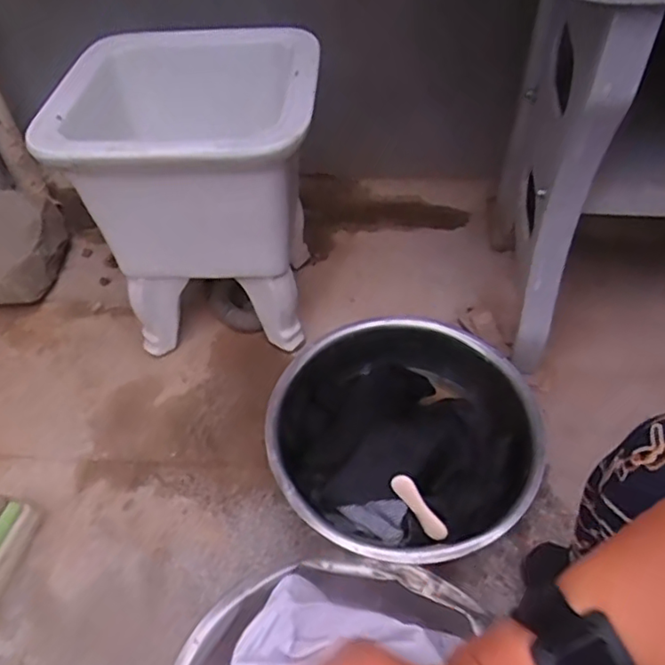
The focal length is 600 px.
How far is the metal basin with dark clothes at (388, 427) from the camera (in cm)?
79.1
